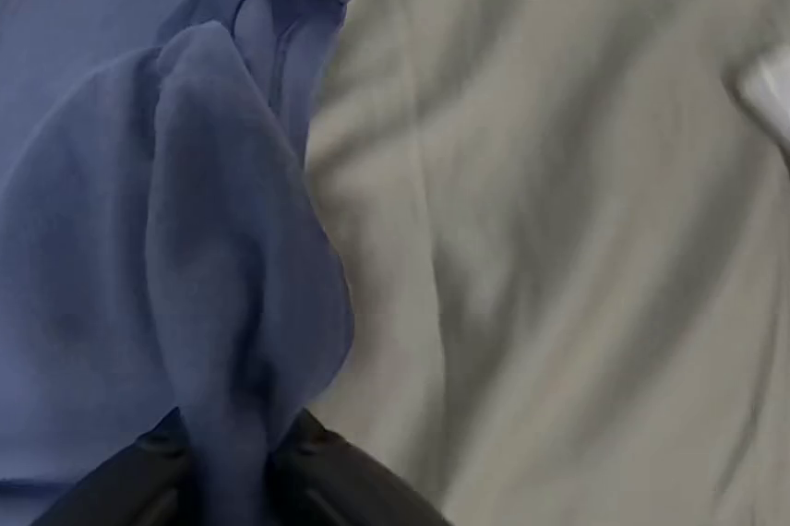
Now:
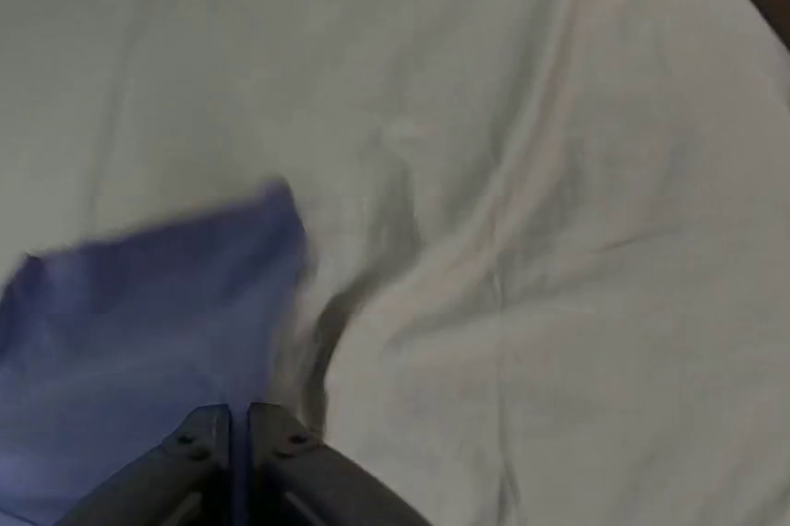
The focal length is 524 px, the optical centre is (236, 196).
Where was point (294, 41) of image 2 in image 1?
out of view
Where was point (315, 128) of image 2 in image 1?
out of view
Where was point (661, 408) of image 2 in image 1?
out of view
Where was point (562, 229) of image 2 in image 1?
out of view
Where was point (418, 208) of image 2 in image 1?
out of view
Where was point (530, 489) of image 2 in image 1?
out of view
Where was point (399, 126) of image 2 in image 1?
out of view
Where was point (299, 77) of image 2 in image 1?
out of view
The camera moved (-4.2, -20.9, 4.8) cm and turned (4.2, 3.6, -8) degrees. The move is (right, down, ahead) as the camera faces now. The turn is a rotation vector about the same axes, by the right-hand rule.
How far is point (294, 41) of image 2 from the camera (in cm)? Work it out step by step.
In image 1: out of view, so can't triangulate
Depth ≈ 31.0 cm
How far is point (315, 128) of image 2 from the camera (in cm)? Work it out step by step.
In image 1: out of view, so can't triangulate
Depth ≈ 27.9 cm
